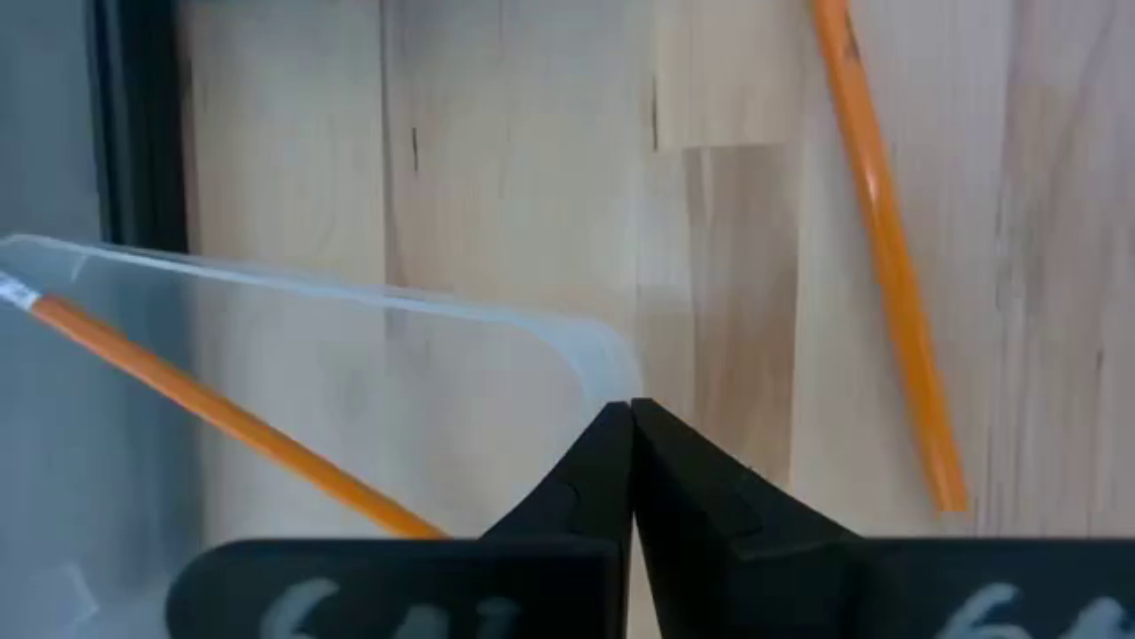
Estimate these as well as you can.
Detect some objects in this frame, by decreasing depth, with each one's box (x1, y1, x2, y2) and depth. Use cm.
clear plastic container: [0, 236, 640, 639], 18.3 cm
orange pencil: [0, 272, 445, 538], 17.9 cm
orange pencil: [812, 0, 967, 511], 13.8 cm

